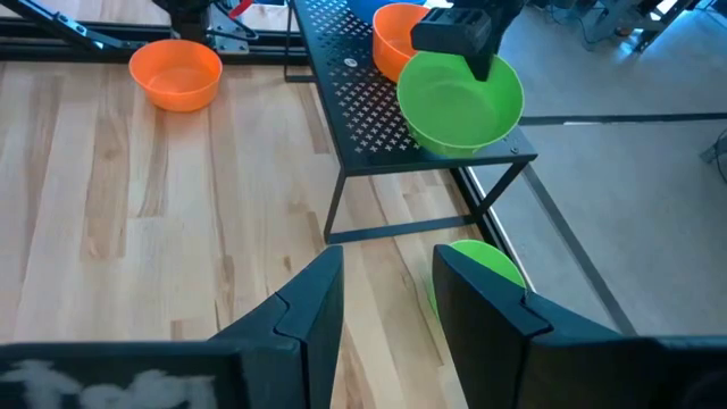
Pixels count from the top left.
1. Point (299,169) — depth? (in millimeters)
522 millimeters.
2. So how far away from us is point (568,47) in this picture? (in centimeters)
290.3 centimeters.
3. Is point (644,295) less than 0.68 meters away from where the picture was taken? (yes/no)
No.
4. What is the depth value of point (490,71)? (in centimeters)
37.3 centimeters.
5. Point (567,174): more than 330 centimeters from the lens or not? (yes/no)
No.
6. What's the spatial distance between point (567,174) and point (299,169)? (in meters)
1.897 meters.
